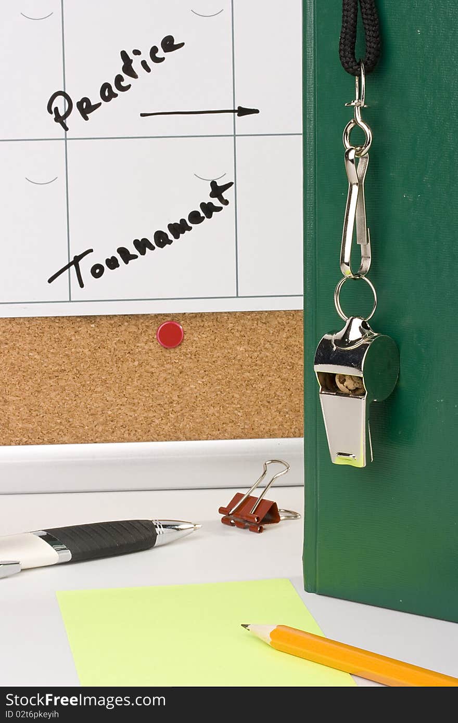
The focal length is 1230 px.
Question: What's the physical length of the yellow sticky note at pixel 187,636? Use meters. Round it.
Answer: 0.08 m

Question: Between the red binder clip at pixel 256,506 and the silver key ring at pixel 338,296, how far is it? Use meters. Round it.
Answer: 0.11 m

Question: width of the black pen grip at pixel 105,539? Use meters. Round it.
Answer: 0.01 m

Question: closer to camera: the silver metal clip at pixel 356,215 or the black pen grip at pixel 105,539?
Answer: The silver metal clip

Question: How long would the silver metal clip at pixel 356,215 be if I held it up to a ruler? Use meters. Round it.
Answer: 0.03 m

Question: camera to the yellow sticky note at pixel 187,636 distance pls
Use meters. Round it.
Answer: 0.33 m

